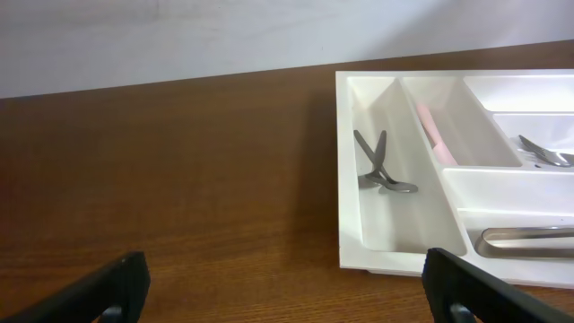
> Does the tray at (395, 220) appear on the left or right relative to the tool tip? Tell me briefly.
Right!
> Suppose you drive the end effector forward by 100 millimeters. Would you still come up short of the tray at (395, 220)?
Yes
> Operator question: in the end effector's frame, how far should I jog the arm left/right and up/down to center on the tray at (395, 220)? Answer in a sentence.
You'd move 109 millimeters right and 111 millimeters down.
